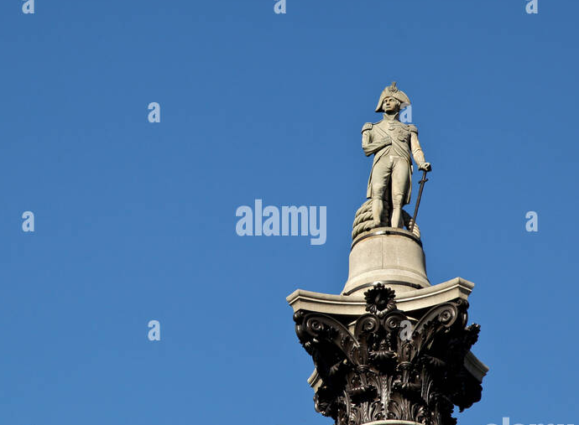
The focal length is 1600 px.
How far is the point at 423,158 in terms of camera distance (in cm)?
3385

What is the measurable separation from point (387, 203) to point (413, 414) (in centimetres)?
529

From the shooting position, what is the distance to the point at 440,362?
1214 inches

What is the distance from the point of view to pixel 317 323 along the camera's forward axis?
31217mm

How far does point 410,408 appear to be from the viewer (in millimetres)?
30459

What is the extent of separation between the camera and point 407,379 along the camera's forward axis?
101ft

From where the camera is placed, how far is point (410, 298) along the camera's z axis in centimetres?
3102

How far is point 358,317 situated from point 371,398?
1.61 m

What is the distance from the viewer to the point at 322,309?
102 ft

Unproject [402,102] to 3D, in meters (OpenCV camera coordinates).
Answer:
(2.48, -2.41, 35.20)

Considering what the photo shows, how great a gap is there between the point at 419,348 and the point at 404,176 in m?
4.58

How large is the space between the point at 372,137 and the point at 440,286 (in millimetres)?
5020

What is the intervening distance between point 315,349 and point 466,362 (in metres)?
3.09

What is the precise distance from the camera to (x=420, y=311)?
3092 cm

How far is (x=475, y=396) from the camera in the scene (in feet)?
106

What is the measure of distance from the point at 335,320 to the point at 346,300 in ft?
1.50

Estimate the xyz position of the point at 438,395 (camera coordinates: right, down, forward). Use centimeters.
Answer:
(290, 356, 3106)

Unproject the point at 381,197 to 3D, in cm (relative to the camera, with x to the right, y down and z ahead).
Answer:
(194, -32, 3376)
